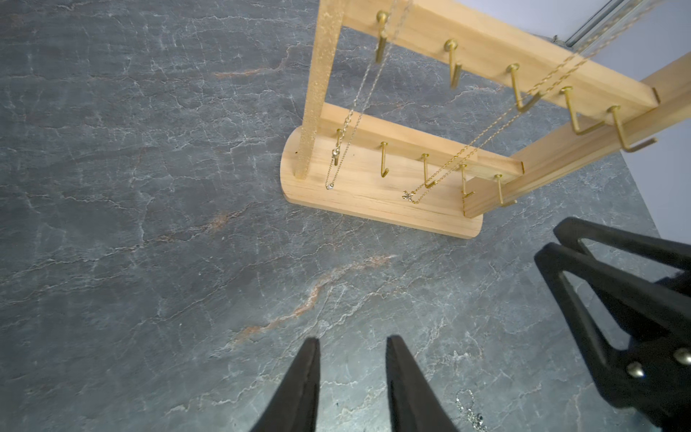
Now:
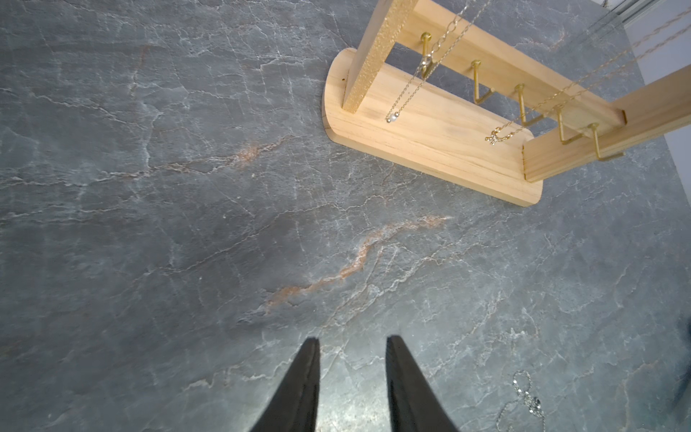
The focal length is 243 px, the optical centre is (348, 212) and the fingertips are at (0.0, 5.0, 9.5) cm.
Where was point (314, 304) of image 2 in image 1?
[271, 340]
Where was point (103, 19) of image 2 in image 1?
[112, 133]
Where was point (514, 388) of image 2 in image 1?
[457, 406]
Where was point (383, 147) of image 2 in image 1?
[330, 203]
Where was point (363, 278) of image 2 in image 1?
[314, 315]
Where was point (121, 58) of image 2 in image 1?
[125, 160]
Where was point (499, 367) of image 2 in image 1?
[441, 387]
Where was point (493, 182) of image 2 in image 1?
[432, 222]
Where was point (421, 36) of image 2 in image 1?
[337, 131]
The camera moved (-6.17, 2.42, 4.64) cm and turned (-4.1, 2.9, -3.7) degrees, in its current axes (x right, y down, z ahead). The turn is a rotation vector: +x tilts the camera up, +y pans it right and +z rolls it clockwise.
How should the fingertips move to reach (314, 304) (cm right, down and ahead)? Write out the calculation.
Match in image 1: (271, 340)
Lens distortion: small
With the camera's turn undone = (271, 340) rotated by (4.1, -2.9, 3.7) degrees = (253, 315)
Parallax in x = 253 − 314 = -61 px
Pixels from centre = 253 − 348 = -95 px
Depth = (focal length × move right − pixels from centre × move ahead) ÷ parallax = (243 × (-6.17) − (-95) × 4.64) ÷ (-61) = (-1499.31 − (-440.8)) ÷ (-61) = -1058.51 ÷ (-61) = 17.4 cm
Right of the camera ≈ -2.4 cm
Down from the camera ≈ 6.2 cm
Offset = (right, down, depth) − fingertips = (-2.4, 6.2, 17.4) − (0.0, 5.0, 9.5) = (-2.4, 1.2, 7.9) cm
Between the fingers? no
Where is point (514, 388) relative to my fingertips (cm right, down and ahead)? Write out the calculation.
Match in image 1: (457, 406)
Lens distortion: small
With the camera's turn undone = (457, 406) rotated by (4.1, -2.9, 3.7) degrees = (426, 381)
Parallax in x = 426 − 514 = -88 px
Pixels from centre = 426 − 348 = 78 px
Depth = (focal length × move right − pixels from centre × move ahead) ÷ parallax = (243 × (-6.17) − 78 × 4.64) ÷ (-88) = (-1499.31 − 361.92) ÷ (-88) = -1861.23 ÷ (-88) = 21.2 cm
Right of the camera ≈ 14.6 cm
Down from the camera ≈ 14.4 cm
Offset = (right, down, depth) − fingertips = (14.6, 14.4, 21.2) − (0.0, 5.0, 9.5) = (14.6, 9.4, 11.7) cm
Between the fingers? no
